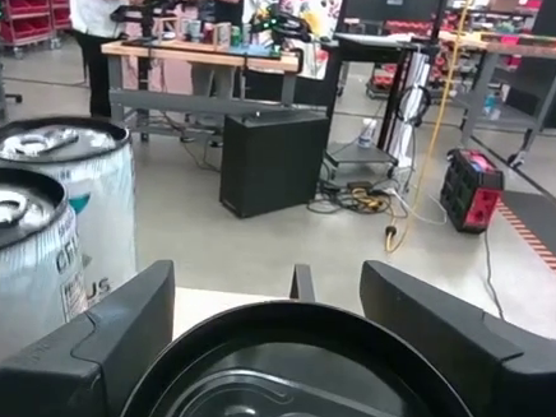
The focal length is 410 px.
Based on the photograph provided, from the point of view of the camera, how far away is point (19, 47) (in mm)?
5302

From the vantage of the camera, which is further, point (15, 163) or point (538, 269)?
point (538, 269)

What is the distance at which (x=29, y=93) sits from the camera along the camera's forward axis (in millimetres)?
3833

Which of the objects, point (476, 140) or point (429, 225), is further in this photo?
point (476, 140)

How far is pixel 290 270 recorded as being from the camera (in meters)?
2.045

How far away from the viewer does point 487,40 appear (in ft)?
11.181

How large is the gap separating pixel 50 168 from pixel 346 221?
8.163ft

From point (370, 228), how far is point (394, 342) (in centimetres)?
248.1

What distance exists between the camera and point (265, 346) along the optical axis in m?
0.084

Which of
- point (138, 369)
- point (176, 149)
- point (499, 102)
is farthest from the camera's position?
point (499, 102)

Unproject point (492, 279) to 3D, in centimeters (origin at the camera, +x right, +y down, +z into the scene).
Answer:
(107.5, 36.0, 217.5)

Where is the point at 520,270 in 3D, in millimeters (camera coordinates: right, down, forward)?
(1268, 329, 2278)

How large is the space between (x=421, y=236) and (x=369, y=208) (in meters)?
0.388

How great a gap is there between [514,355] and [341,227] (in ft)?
8.019

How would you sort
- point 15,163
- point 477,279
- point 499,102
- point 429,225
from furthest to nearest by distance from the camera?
point 499,102
point 429,225
point 477,279
point 15,163

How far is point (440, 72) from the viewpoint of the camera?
3602 mm

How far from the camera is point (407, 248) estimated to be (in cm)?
236.1

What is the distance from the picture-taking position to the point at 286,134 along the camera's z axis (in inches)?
91.87

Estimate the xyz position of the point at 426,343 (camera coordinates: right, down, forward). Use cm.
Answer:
(2.7, 2.5, 7.9)

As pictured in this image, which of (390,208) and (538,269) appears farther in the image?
(390,208)

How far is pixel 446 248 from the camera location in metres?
2.408

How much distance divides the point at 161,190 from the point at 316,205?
1.004m

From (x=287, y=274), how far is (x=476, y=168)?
4.350ft
